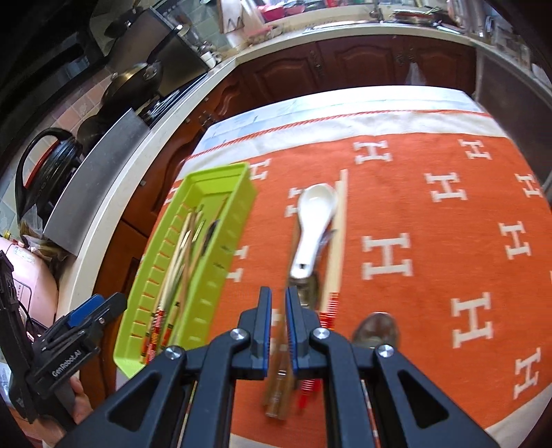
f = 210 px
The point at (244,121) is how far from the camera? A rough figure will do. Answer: 430 mm.
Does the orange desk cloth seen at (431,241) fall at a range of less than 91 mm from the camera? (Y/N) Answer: N.
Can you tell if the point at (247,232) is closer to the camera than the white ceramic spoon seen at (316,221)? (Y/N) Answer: N.
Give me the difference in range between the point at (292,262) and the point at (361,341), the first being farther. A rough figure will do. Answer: 65 mm.
